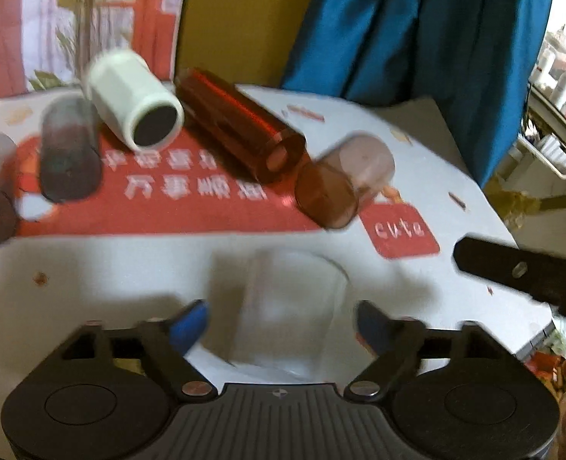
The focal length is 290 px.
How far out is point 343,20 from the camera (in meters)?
0.379

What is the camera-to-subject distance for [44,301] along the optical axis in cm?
14.4

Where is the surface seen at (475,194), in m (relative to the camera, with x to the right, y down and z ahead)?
(0.350, -0.066, 0.430)

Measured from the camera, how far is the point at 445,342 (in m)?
0.081

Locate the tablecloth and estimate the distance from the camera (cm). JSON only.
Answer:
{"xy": [133, 268], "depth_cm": 18.6}

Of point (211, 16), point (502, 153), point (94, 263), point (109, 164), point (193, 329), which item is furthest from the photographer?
point (211, 16)

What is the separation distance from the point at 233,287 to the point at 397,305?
0.139 metres

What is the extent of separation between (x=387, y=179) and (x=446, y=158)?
31.2 centimetres

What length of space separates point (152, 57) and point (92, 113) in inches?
17.15

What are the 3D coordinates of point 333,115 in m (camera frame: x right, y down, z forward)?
(0.088, -0.198, 0.462)

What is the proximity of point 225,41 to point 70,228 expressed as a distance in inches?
19.67

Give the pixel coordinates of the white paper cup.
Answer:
(291, 310)

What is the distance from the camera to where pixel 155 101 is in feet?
0.763

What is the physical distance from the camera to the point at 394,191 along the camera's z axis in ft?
1.134

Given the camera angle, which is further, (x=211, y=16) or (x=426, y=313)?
(x=211, y=16)

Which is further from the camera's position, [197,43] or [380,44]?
[197,43]

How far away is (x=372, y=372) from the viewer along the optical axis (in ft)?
0.216

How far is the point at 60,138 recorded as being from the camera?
0.171m

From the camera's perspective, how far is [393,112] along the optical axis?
548 millimetres
